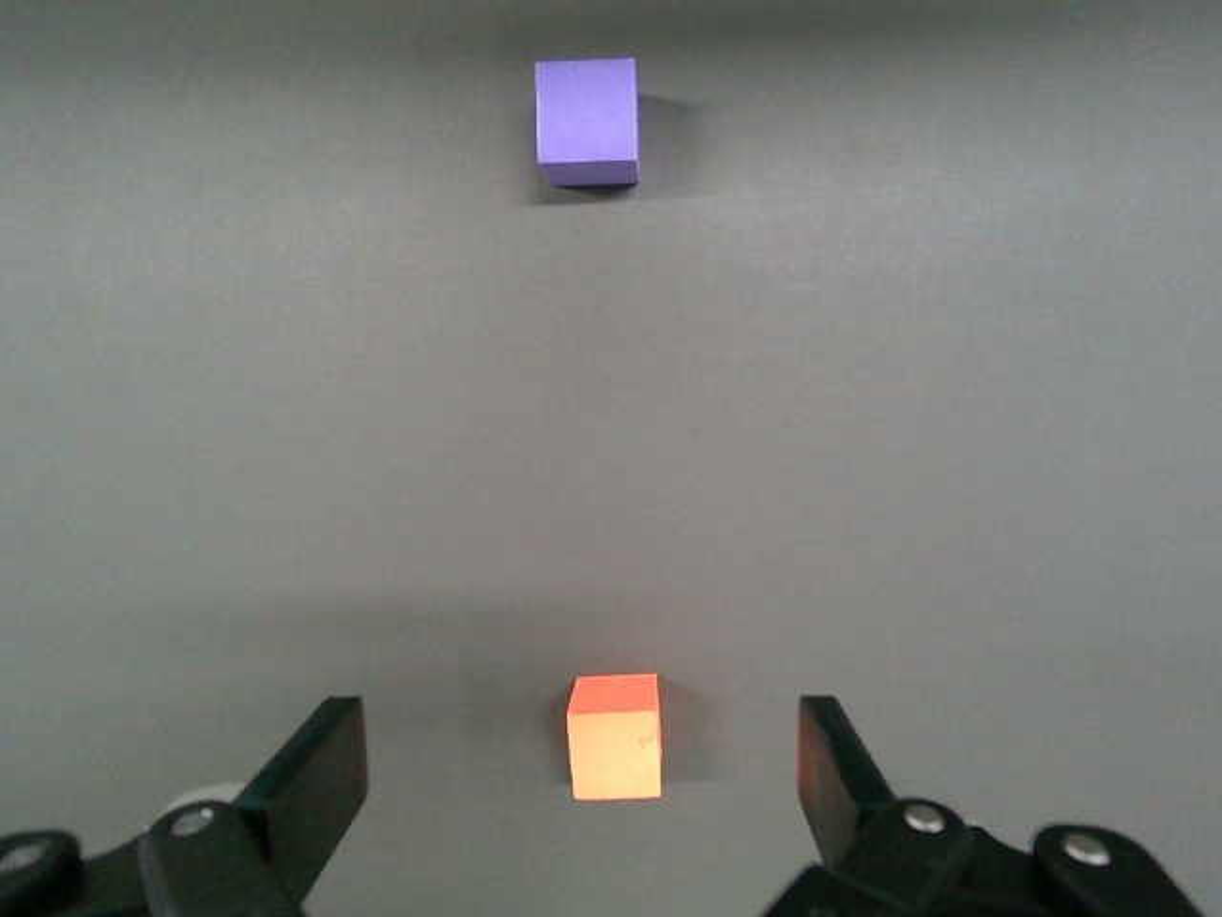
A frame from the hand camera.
Which direction on screen, down or up, brings the orange block at pixel (613,707) to the purple block at pixel (583,96)?
up

Is the orange block at pixel (613,707) wider than a width of 4 inches?
No

Does the width of the purple block at pixel (583,96) exceed 0.98 inches?
Yes

